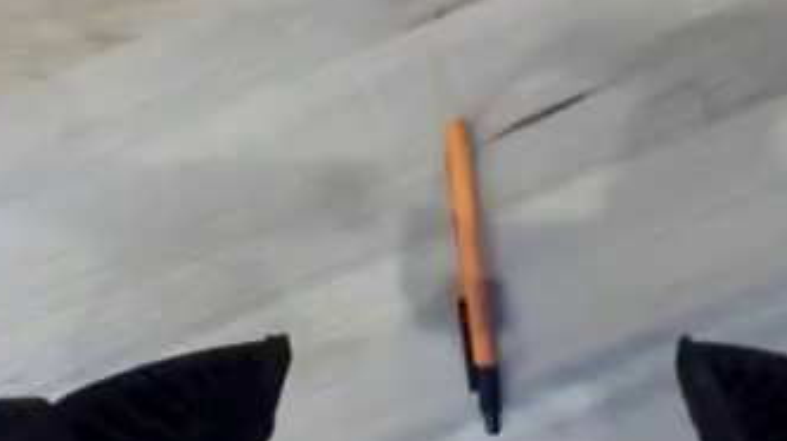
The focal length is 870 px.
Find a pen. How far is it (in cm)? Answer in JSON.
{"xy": [477, 333], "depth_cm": 39.3}
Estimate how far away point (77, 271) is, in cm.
40.8
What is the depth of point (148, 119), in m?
0.400
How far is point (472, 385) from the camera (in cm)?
40.1
